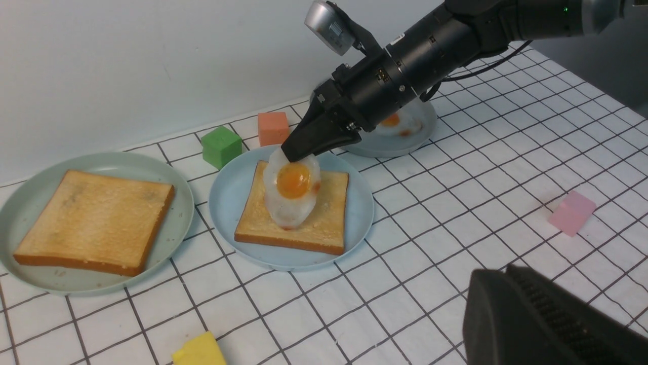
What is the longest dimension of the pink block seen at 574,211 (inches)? 2.0 inches.
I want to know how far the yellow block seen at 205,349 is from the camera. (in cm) 37.5 centimetres.
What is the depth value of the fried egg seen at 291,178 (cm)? 47.3 centimetres.
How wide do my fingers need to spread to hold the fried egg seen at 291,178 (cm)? 5.5 centimetres.
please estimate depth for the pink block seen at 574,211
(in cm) 54.3 centimetres.
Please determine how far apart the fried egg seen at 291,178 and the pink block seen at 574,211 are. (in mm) 339 millimetres.
